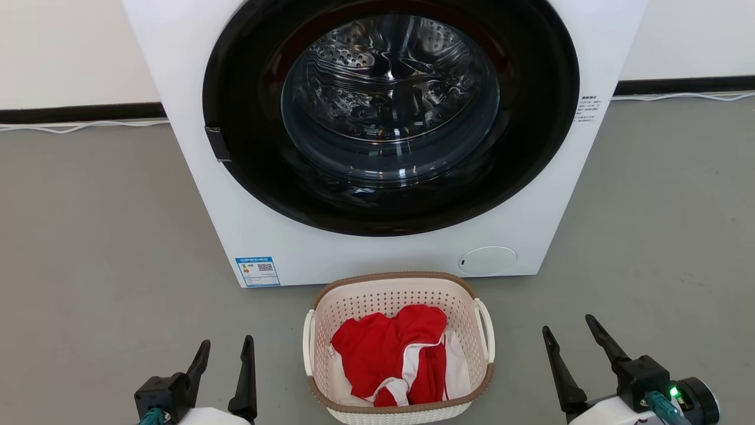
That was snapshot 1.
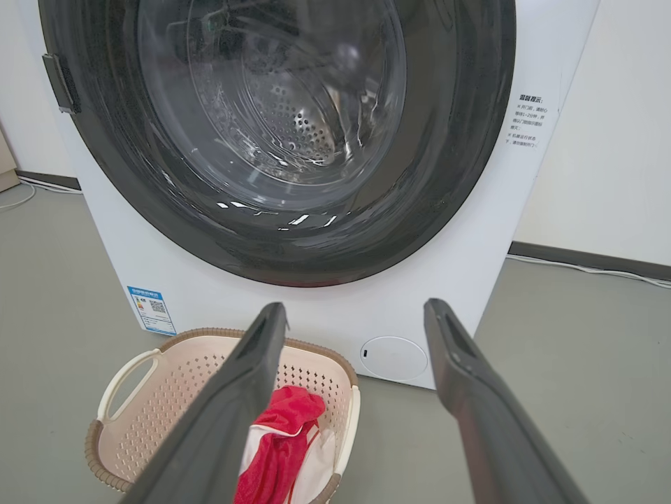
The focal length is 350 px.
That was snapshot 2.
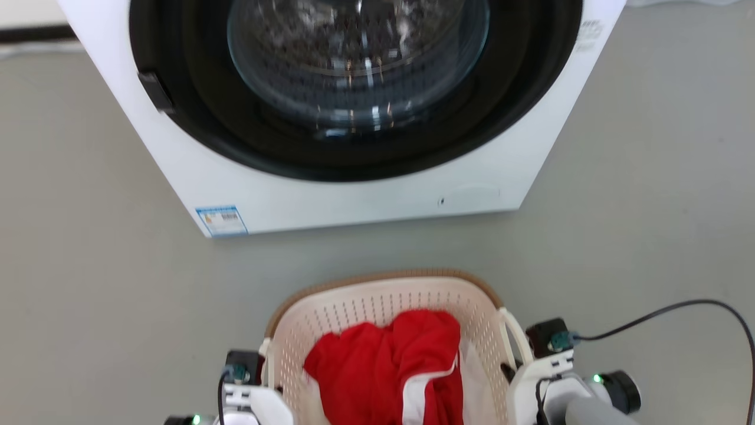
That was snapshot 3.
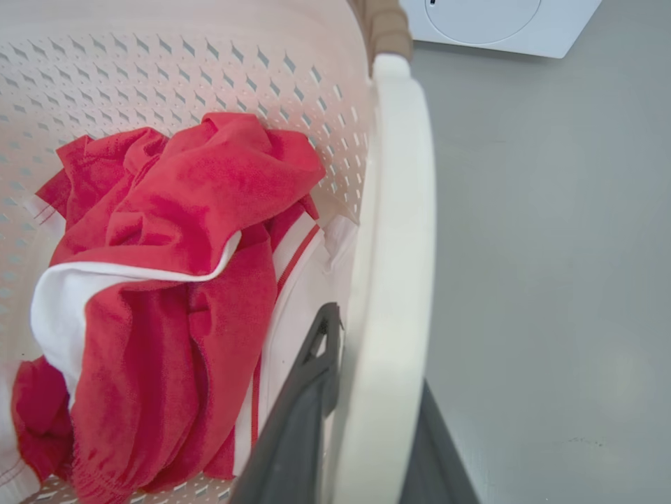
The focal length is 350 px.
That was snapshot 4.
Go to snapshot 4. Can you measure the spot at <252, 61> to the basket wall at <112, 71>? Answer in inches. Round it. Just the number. 3
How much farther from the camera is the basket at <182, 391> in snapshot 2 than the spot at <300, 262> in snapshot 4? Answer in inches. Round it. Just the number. 14
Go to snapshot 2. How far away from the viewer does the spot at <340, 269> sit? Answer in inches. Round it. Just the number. 19
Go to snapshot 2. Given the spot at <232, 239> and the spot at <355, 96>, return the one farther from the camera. spot at <232, 239>
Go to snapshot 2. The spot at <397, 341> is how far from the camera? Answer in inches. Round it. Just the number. 22
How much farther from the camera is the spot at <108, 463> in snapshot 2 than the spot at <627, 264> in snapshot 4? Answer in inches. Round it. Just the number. 8
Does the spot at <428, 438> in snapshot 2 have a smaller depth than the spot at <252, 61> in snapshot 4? no
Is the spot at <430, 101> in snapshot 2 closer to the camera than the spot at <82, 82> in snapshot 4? no
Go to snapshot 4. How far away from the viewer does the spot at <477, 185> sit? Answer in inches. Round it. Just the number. 9
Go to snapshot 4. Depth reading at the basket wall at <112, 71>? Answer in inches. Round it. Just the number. 8
